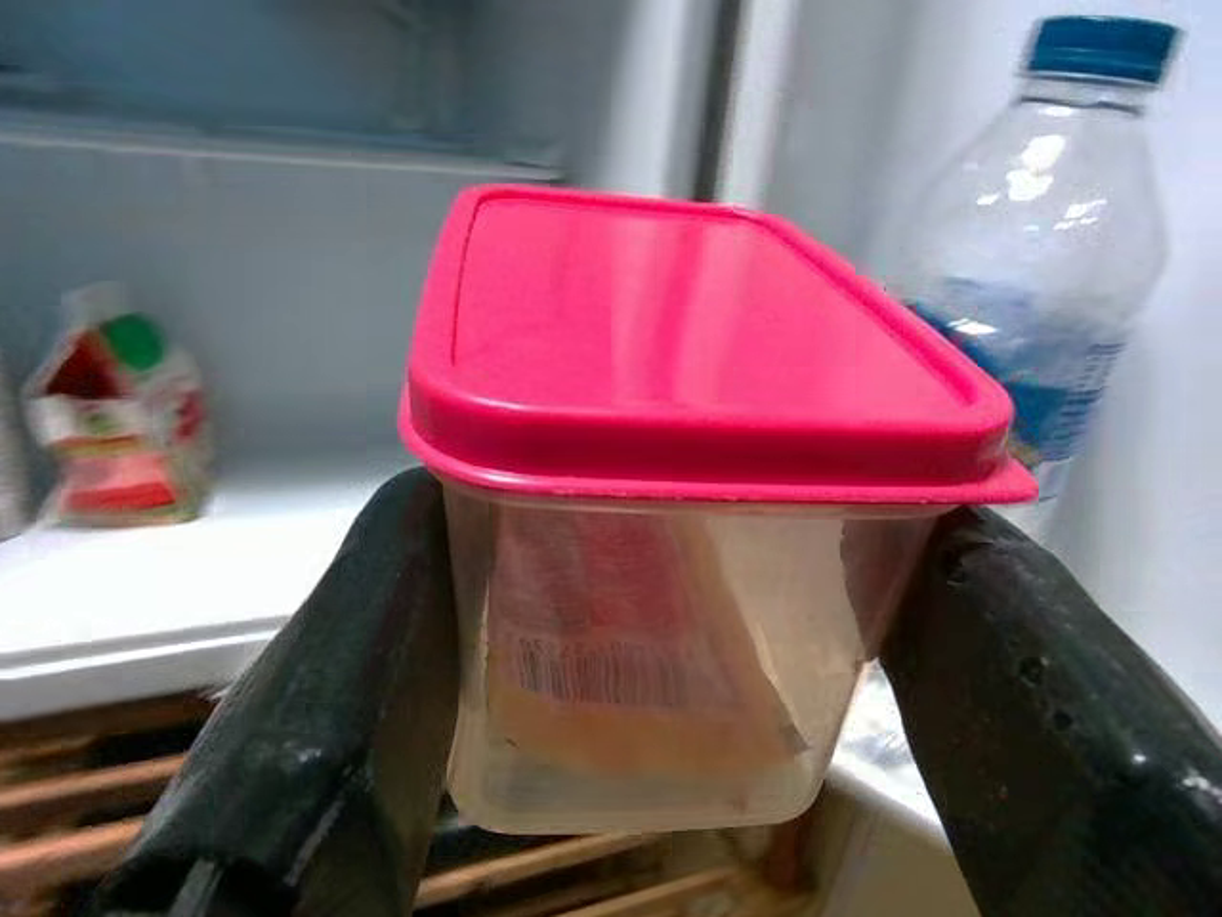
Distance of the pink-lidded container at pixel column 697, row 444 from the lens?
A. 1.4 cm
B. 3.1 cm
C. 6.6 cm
C.
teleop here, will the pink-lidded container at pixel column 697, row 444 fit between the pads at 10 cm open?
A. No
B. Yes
B.
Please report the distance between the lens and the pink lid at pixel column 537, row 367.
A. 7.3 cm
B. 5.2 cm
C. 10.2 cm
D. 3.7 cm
A.
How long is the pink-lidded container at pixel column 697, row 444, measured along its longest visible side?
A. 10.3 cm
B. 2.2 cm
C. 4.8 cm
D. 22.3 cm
A.
